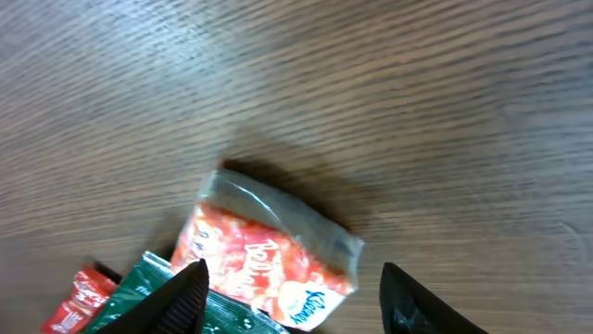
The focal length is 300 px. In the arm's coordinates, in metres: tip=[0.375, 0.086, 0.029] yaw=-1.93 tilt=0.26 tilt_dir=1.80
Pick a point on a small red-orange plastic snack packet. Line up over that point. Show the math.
Small red-orange plastic snack packet: pixel (273, 255)
Going straight down, the gripper lands at: (309, 219)
Gap right in the image ≈ -0.010 m
Gap up in the image ≈ -0.009 m
Image right, in the arm's axes = (cos(yaw), sin(yaw)) = (cos(-1.93), sin(-1.93)) = (-0.352, -0.936)
Image up, in the arm's axes = (-sin(yaw), cos(yaw)) = (0.936, -0.352)
Move = gap right · image right + gap up · image up = -0.010 · (-0.352, -0.936) + (-0.009) · (0.936, -0.352) = (-0.005, 0.013) m
Target = tip + move = (0.375, 0.086) + (-0.005, 0.013) = (0.370, 0.099) m
Length of the move = √((-0.005)² + 0.013²) = 0.014 m
Lined up to begin with (within 0.02 m)? 0.014 < 0.02, so yes
